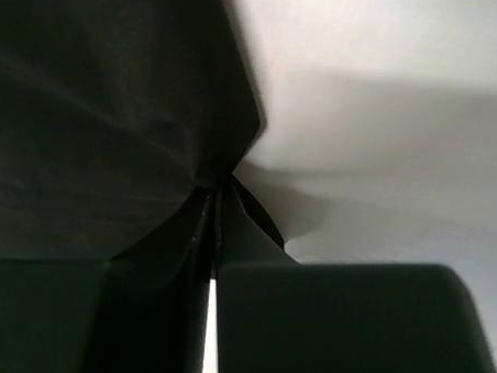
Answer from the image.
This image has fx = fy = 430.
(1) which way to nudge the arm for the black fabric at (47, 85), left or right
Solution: left
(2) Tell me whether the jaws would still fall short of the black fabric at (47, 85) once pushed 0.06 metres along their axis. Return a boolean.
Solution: False
